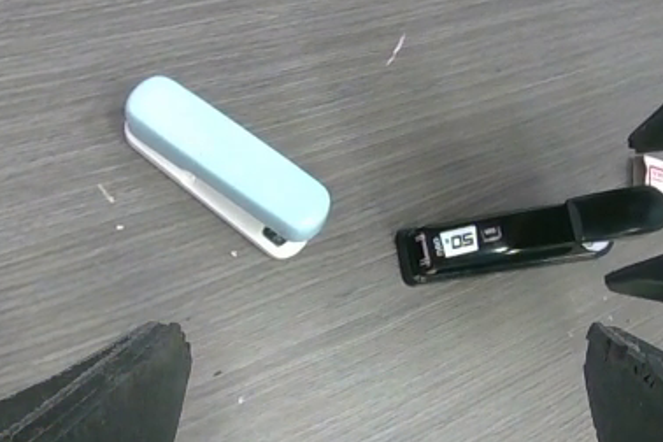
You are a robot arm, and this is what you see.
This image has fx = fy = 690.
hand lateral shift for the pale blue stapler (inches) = 2.7 to the left
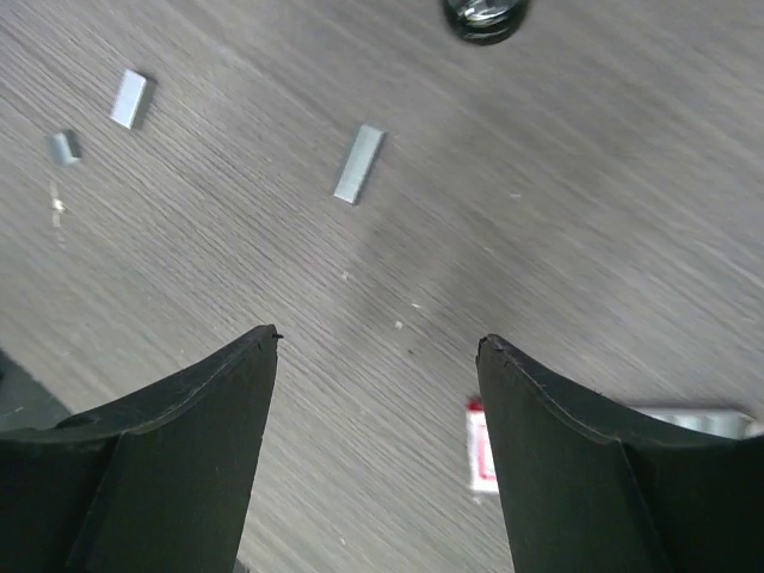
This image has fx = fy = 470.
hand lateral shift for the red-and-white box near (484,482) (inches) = 1.9 to the right
